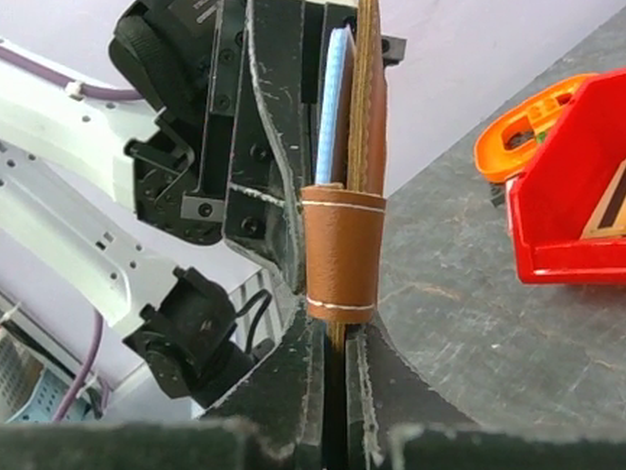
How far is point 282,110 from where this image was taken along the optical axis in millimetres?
228

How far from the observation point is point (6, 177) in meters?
0.49

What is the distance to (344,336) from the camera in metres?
0.11

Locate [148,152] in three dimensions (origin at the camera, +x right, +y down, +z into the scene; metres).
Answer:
(-0.097, -0.049, 0.376)

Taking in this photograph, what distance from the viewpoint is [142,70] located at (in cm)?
33.3

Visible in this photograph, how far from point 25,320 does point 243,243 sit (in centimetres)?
69.3

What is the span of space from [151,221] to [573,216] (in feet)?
1.01

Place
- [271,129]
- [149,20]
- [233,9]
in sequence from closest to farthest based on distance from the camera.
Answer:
[271,129] < [233,9] < [149,20]

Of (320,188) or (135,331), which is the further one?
(135,331)

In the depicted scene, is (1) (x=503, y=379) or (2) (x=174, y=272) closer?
(1) (x=503, y=379)

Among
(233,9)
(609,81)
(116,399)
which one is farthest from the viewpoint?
(116,399)

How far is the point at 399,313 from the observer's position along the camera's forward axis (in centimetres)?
57.0

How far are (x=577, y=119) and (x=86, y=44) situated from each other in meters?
0.57

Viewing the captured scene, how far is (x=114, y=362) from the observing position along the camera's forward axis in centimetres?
87.3

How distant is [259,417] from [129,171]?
32.9 cm

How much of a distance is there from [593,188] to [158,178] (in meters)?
0.33

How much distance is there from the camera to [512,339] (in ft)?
1.45

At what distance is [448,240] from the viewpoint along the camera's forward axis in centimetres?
60.9

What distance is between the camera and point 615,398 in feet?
1.14

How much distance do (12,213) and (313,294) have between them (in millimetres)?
439

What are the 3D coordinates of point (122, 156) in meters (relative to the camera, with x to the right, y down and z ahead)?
(-0.115, -0.047, 0.383)

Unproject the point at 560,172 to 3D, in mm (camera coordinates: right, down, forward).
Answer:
(187, -47, 463)

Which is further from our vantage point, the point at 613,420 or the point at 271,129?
the point at 613,420
